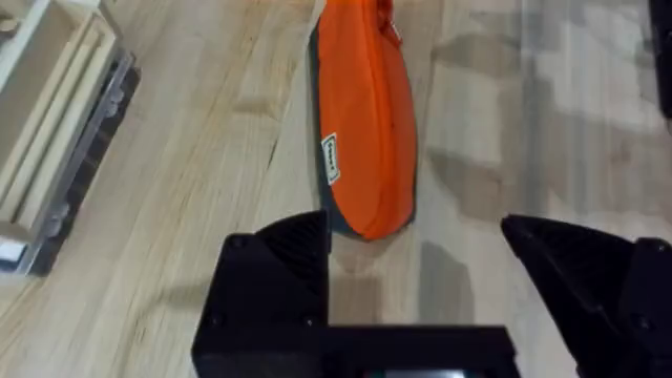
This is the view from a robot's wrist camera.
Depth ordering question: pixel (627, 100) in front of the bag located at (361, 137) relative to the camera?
no

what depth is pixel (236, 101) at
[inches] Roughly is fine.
It's 14 inches away.

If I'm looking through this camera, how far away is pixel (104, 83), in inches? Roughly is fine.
About 12 inches from the camera.

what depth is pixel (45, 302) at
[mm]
Its depth is about 287 millimeters.

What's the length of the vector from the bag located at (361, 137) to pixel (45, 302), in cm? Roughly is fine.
Roughly 27 centimeters.

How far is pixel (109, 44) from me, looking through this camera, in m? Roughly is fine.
It's 0.31 meters away.

